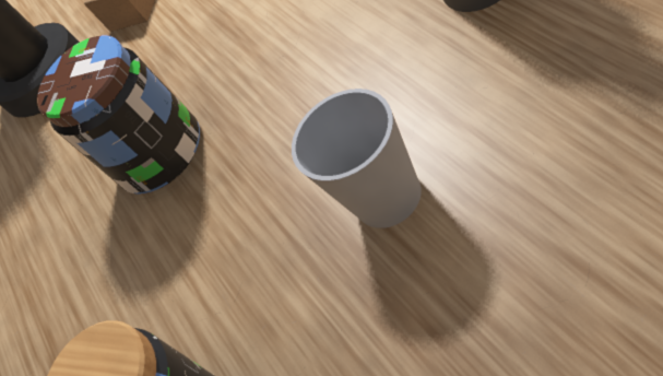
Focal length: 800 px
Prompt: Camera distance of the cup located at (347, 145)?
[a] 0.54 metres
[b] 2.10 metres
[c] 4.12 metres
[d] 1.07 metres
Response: a

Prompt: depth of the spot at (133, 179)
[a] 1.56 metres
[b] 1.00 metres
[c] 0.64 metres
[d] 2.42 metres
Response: c

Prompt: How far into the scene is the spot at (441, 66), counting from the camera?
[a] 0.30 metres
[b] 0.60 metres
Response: b

